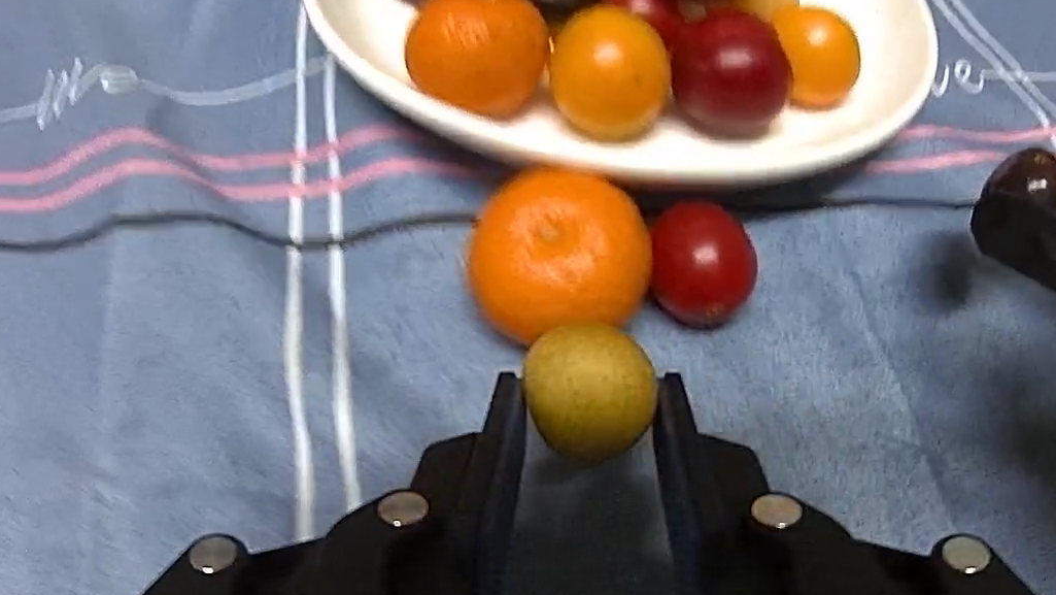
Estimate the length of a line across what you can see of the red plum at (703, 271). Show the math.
True span ≈ 3.3 cm
Opposite edges: (703, 201), (703, 328)
Apparent span = 328 − 201 = 127 px
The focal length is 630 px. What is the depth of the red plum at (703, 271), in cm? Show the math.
Depth = focal length × true span ÷ apparent span = 630 × 3.3 ÷ 127 = 16.4 cm
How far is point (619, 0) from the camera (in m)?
0.203
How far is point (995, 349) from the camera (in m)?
0.171
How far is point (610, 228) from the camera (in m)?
0.147
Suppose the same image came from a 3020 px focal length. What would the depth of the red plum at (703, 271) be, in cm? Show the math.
Depth = focal length × true span ÷ apparent span = 3020 × 3.3 ÷ 127 = 78.5 cm
